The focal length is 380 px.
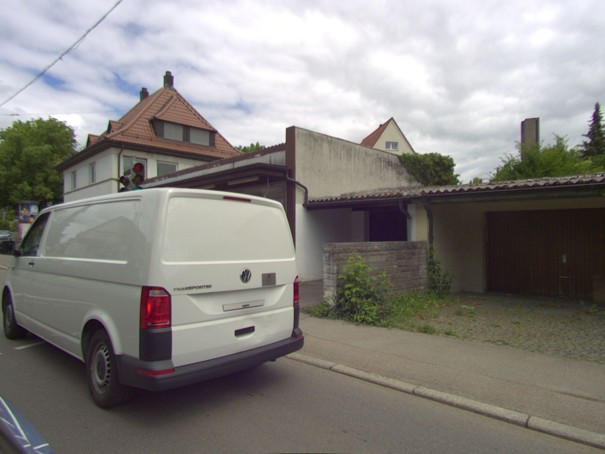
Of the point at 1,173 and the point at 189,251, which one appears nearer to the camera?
the point at 189,251

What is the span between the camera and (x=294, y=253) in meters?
2.78

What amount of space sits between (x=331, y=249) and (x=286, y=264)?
57 centimetres

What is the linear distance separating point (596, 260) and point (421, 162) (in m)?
8.54

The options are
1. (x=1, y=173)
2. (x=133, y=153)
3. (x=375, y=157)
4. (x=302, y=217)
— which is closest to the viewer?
(x=302, y=217)

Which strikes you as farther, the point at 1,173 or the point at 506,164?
the point at 1,173

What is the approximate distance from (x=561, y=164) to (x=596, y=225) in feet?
27.2

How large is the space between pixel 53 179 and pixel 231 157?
63.9ft

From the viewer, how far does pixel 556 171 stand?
1574 cm

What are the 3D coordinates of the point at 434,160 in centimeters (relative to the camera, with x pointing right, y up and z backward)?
(586, 287, -1658)

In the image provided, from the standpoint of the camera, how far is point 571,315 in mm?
7787

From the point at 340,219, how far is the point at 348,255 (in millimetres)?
326

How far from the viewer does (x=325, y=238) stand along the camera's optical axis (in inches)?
122

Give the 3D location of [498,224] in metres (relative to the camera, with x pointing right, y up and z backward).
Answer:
(5.13, 0.06, -9.77)

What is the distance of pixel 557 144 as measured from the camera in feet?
58.8

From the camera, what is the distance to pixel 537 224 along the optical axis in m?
9.16

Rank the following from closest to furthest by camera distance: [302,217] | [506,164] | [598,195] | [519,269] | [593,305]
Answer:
1. [302,217]
2. [598,195]
3. [593,305]
4. [519,269]
5. [506,164]

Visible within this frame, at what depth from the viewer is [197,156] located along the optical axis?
2561 centimetres

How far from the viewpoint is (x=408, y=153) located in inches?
1381

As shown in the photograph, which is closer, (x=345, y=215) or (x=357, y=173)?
(x=345, y=215)

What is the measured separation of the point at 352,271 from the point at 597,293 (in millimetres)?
7898

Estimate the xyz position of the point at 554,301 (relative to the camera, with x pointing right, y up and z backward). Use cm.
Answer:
(599, -171, -885)

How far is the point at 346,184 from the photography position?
12626 mm
